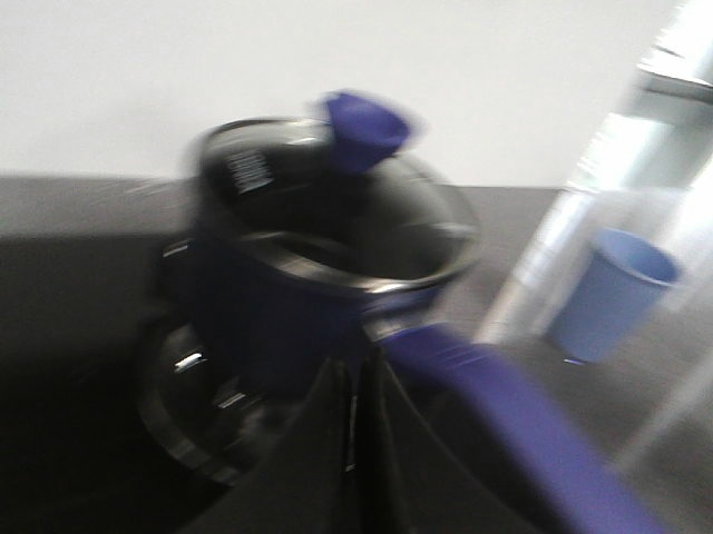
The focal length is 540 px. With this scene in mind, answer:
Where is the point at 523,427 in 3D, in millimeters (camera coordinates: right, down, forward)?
(60, 67, 199)

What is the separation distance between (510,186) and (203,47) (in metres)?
0.494

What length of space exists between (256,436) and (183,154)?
0.316m

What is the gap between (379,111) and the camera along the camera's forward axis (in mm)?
305

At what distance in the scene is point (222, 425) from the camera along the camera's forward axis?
325 mm

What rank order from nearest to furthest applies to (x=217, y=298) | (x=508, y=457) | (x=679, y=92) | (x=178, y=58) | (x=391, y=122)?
(x=508, y=457)
(x=217, y=298)
(x=391, y=122)
(x=178, y=58)
(x=679, y=92)

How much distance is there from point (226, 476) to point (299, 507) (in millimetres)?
278

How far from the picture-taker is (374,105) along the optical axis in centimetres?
30.9

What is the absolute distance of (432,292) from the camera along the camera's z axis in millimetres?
270

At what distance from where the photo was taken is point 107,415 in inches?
12.73

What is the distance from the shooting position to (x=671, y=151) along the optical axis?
1.585 metres

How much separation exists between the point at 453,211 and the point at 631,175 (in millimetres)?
1564

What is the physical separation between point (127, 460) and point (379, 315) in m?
0.170

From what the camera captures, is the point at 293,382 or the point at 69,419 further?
the point at 69,419

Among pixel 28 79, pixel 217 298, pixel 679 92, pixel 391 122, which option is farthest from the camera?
pixel 679 92

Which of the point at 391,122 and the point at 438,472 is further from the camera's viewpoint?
the point at 391,122

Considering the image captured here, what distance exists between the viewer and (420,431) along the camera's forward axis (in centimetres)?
7.8

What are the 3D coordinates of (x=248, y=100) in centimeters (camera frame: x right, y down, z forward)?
(-10.6, -13.8, 53.4)

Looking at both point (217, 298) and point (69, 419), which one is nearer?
point (217, 298)

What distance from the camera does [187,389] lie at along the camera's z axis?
0.342m

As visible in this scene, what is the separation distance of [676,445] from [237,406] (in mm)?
359

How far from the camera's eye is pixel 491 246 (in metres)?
0.634

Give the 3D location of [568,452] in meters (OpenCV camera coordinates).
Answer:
(0.075, 0.075, 0.195)
